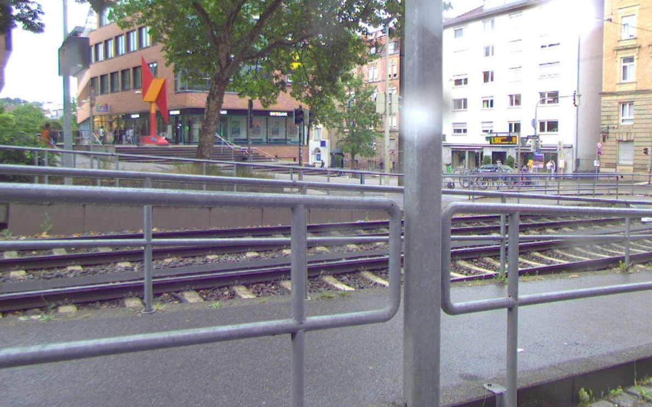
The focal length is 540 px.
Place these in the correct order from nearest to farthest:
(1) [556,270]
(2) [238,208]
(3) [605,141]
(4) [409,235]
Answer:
(1) [556,270]
(4) [409,235]
(2) [238,208]
(3) [605,141]

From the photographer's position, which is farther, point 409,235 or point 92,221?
point 409,235

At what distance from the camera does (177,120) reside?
44254mm

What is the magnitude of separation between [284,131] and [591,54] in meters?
31.9

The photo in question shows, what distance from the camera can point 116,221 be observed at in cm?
1020

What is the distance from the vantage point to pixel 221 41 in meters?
18.8

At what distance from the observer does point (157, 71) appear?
4414 cm

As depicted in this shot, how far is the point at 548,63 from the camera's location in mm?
53679

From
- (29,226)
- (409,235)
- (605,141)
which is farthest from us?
(605,141)

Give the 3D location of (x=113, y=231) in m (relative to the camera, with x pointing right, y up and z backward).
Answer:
(-3.58, -0.45, -9.21)

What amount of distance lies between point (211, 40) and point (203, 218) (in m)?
9.71

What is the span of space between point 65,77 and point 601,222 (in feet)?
43.0

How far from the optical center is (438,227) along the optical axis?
11289mm

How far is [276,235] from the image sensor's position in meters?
10.6

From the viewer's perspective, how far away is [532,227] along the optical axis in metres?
12.5

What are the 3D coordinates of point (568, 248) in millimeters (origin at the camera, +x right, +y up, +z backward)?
(4692, -830, -10500)

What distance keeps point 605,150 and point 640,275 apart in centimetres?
4842

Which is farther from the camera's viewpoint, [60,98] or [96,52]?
[96,52]

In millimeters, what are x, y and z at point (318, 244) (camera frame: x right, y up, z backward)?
(-129, -670, -9316)

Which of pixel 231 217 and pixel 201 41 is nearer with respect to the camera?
pixel 231 217

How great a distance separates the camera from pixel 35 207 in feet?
31.0

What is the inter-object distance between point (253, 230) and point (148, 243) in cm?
204

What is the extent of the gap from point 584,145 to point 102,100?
1889 inches
